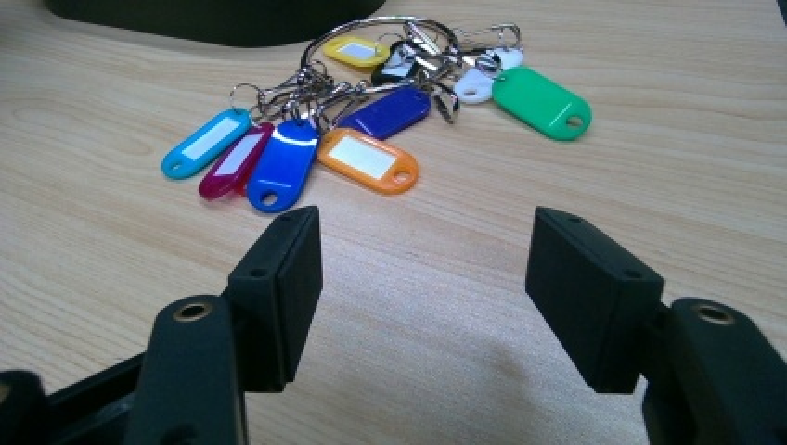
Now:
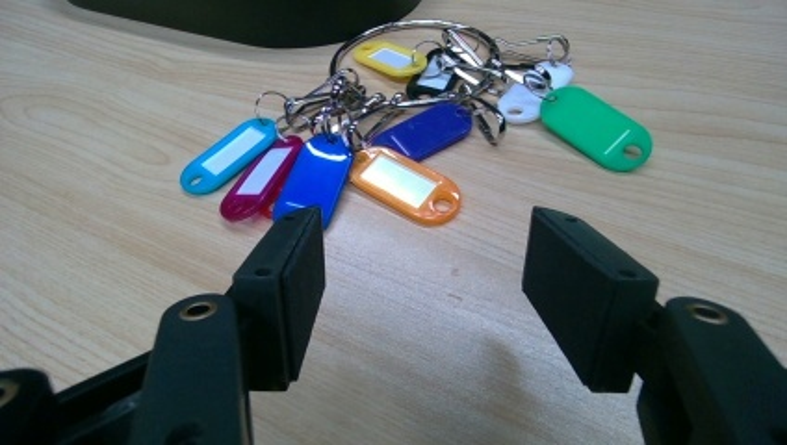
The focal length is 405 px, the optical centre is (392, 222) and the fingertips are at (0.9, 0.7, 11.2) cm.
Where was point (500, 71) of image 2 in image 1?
[456, 57]
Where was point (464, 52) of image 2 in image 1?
[424, 43]
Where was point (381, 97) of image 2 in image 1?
[347, 85]
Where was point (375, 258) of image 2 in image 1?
[340, 225]
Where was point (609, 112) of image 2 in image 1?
[554, 88]
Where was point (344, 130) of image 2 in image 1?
[312, 115]
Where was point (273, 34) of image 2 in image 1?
[248, 34]
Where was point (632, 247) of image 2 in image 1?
[573, 205]
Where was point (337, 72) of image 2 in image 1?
[306, 65]
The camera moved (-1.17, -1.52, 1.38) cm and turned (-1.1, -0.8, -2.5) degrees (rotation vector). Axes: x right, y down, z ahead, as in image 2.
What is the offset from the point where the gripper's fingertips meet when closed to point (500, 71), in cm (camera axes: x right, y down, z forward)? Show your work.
Same point in image 1: (456, 57)
Lens distortion: small
Without the rotation = (456, 57) rotated by (1.1, 0.8, 2.5) degrees = (470, 51)
Parallax in x = 470 − 500 = -30 px
Pixels from centre = 470 − 392 = 78 px
Depth = (focal length × move right − pixels from centre × move ahead) / parallax = (405 × (-1.17) − 78 × 1.38) / (-30) = (-473.85 − 107.64) / (-30) = -581.49 / (-30) = 19.4 cm
Right of the camera = (x − centre x) × depth / focal length = (500 − 392) × 19.4 / 405 = 5.2 cm
Down from the camera = (y − centre y) × depth / focal length = (71 − 222) × 19.4 / 405 = -7.2 cm
Offset = (right, down, depth) − fingertips = (5.2, -7.2, 19.4) − (0.9, 0.7, 11.2) = (4.3, -7.9, 8.2) cm
Between the fingers? no
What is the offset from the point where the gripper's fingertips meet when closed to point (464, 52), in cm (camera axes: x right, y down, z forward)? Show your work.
Same point in image 1: (424, 43)
Lens distortion: small
Without the rotation = (424, 43) rotated by (1.1, 0.8, 2.5) degrees = (438, 35)
Parallax in x = 438 − 464 = -26 px
Pixels from centre = 438 − 392 = 46 px
Depth = (focal length × move right − pixels from centre × move ahead) / parallax = (405 × (-1.17) − 46 × 1.38) / (-26) = (-473.85 − 63.48) / (-26) = -537.33 / (-26) = 20.7 cm
Right of the camera = (x − centre x) × depth / focal length = (464 − 392) × 20.7 / 405 = 3.7 cm
Down from the camera = (y − centre y) × depth / focal length = (52 − 222) × 20.7 / 405 = -8.7 cm
Offset = (right, down, depth) − fingertips = (3.7, -8.7, 20.7) − (0.9, 0.7, 11.2) = (2.8, -9.4, 9.5) cm
Between the fingers? no
